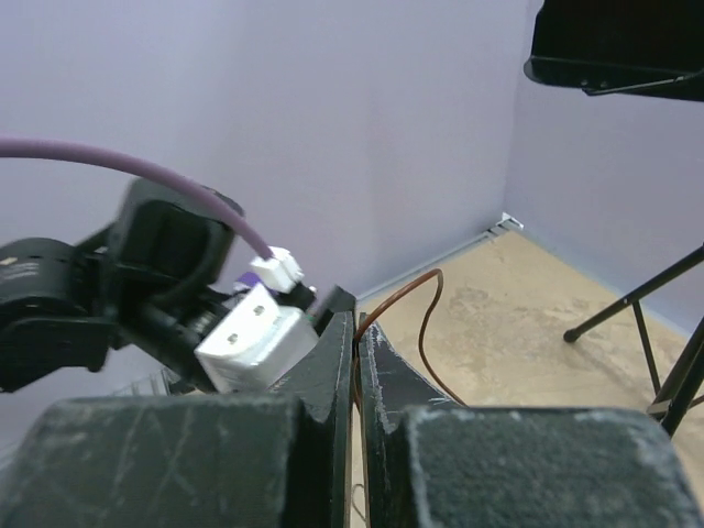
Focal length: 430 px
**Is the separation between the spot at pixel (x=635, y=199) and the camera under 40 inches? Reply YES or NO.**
YES

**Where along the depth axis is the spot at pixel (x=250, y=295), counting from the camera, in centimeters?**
22 centimeters

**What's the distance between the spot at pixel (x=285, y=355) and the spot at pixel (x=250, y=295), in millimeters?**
37 millimeters

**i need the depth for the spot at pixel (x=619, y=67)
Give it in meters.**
0.31 meters

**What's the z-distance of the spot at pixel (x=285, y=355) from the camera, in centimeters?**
21 centimeters

